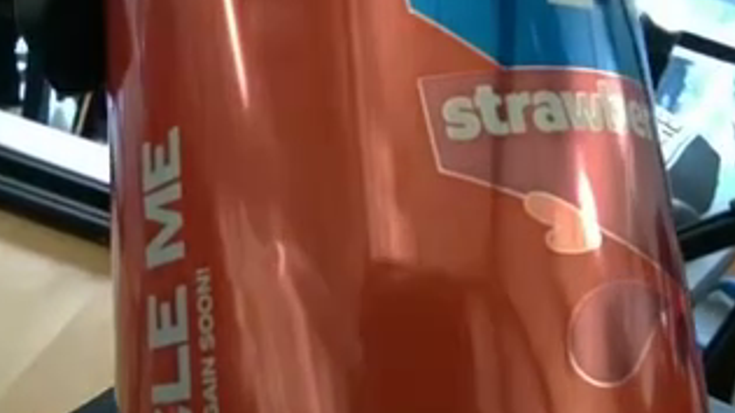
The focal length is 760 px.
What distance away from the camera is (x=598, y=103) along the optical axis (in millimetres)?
77

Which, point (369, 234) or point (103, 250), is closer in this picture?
point (369, 234)

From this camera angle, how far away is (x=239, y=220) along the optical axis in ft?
0.23

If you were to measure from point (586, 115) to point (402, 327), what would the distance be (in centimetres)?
2.8

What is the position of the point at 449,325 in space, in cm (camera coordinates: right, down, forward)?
(0.7, 1.0, 6.5)

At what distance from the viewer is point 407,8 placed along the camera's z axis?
0.07 meters

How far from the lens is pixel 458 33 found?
73mm

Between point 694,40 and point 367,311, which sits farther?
point 694,40

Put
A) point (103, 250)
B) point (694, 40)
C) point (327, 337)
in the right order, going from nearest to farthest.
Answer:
point (327, 337), point (103, 250), point (694, 40)

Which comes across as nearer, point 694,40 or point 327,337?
point 327,337

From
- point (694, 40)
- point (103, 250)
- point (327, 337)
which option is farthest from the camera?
point (694, 40)

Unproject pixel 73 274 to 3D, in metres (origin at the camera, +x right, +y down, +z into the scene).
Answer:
(-0.229, 0.053, 0.570)

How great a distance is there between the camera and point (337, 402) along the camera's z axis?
64 millimetres

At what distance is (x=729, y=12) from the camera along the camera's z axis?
344.3 centimetres

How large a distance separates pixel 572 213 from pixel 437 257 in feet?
0.05

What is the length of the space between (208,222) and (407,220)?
0.061ft

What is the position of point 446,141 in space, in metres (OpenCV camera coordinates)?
(0.007, -0.006, 0.070)

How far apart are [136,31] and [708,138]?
1295 mm

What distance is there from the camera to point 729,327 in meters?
0.58

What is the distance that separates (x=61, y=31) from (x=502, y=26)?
0.178ft

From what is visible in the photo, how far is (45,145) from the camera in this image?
0.74 meters

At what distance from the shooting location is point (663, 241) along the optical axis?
78 mm

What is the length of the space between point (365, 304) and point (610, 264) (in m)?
0.02
